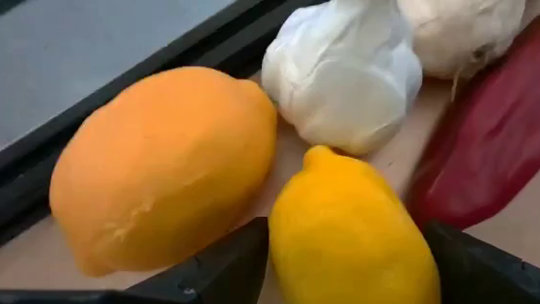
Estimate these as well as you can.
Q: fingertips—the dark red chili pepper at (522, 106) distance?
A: roughly 7.9 centimeters
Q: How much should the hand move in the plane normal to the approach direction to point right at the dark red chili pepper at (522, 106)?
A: 6.5 centimeters to the right and 4.1 centimeters up
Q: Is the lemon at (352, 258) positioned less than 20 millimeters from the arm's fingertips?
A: no
